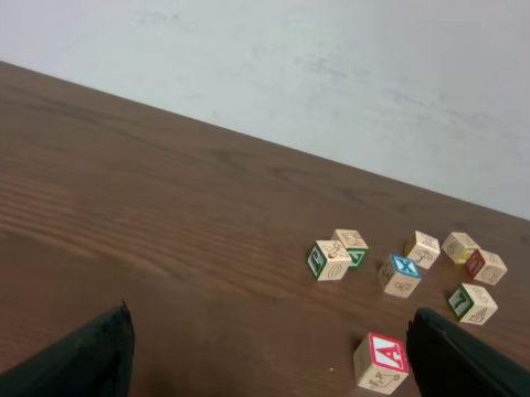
Prompt: If the camera panned left, would the cube at (422, 249)'s distance from the centre of the view grow?
Response: yes

Prompt: To make the centring error on the block at (472, 302) worse, should the camera be rotated right or left?
Response: left

